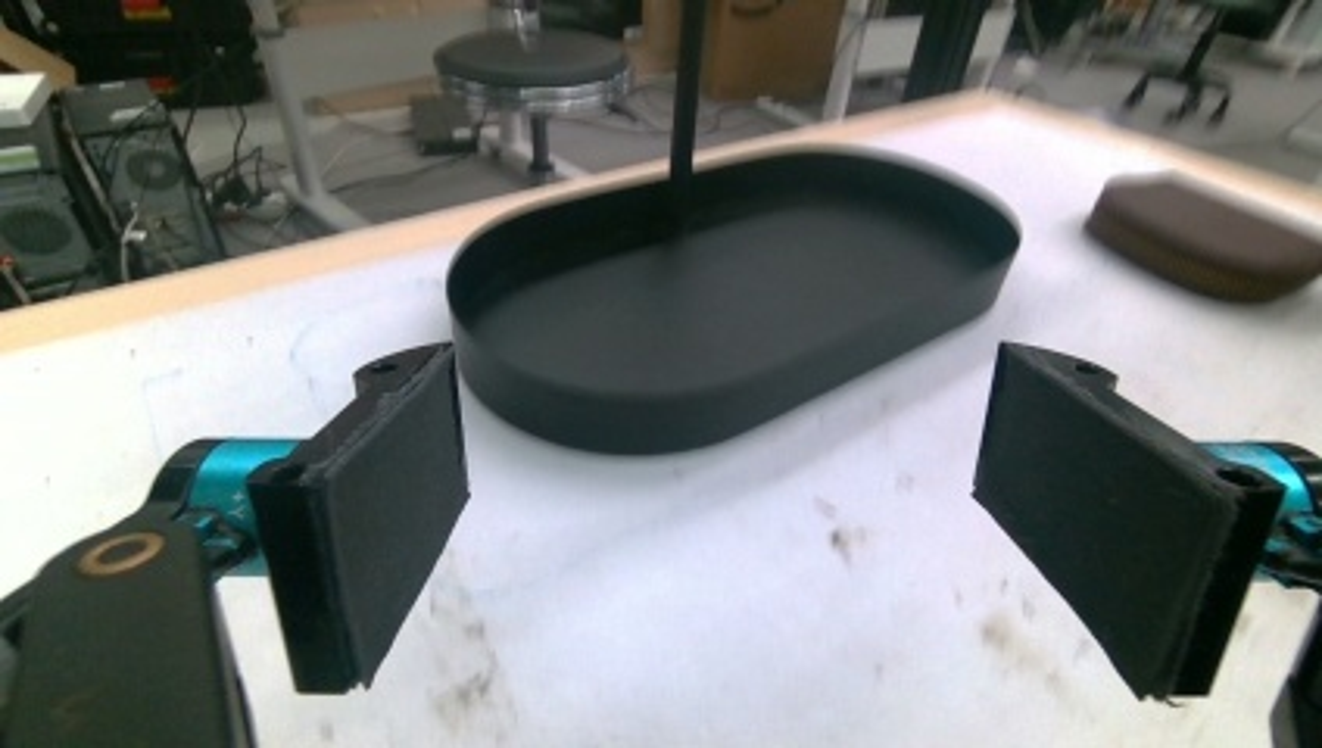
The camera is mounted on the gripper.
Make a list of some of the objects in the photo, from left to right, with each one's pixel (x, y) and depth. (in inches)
round black stool: [547, 73]; 39.0 in
black oval tray: [603, 322]; 12.0 in
cardboard box: [752, 48]; 97.9 in
black office chair: [1189, 73]; 120.8 in
dark brown case: [1217, 247]; 13.7 in

